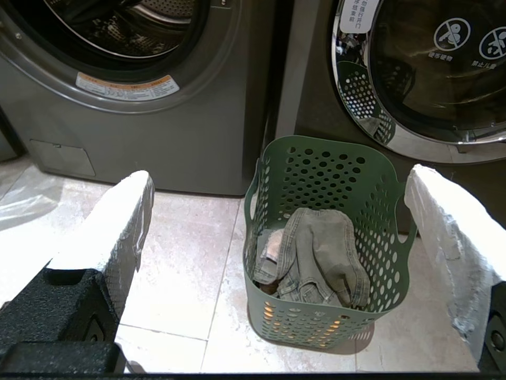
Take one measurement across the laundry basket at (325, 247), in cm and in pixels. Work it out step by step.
Physical size ≈ 45.2 cm
Edges: (311, 347), (341, 142)
Apparent size = √((341 − 311)² + (347 − 142)²) = 207 px
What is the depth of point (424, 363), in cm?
77.8
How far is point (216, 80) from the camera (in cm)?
73.7
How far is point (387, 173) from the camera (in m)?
0.746
